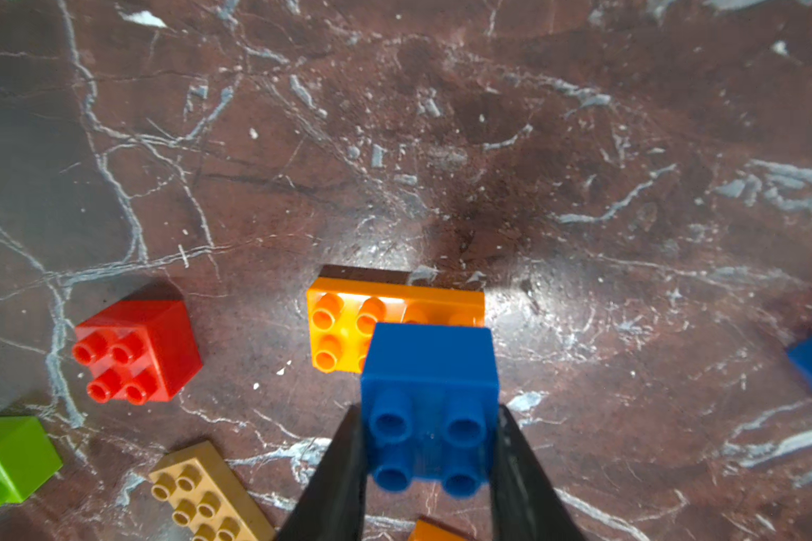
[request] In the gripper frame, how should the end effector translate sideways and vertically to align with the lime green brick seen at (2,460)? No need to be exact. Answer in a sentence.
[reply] It's 202 millimeters left and 84 millimeters down in the gripper's frame.
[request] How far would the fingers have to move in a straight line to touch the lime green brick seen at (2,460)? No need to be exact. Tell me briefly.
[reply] Roughly 222 millimeters.
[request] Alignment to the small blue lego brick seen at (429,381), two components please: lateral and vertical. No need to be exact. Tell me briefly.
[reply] Shift it 0 millimeters right and 20 millimeters up.
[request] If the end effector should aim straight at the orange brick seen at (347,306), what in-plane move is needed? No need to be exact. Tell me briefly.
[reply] About 29 millimeters left and 4 millimeters up.
